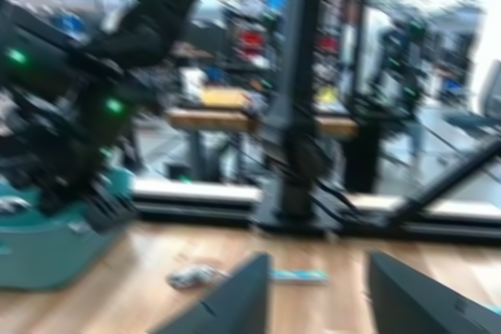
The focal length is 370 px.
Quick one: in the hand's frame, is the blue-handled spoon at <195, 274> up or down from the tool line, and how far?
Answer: down: 6.3 inches
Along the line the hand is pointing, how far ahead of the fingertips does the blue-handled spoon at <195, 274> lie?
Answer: 10.6 inches
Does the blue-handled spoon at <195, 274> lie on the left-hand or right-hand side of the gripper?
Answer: left
